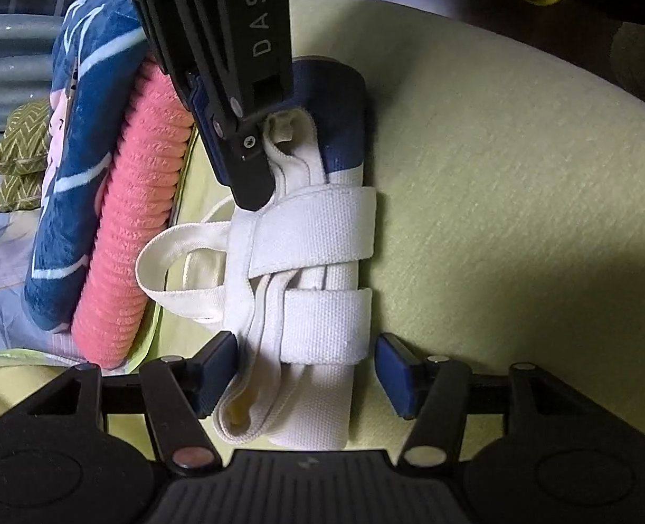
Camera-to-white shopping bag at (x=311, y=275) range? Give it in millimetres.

148

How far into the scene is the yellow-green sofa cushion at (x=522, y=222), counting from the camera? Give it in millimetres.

117

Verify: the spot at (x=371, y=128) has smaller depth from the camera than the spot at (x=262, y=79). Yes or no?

No

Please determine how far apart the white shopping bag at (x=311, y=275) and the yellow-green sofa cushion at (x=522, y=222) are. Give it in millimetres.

78

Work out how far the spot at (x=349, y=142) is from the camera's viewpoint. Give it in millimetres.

156

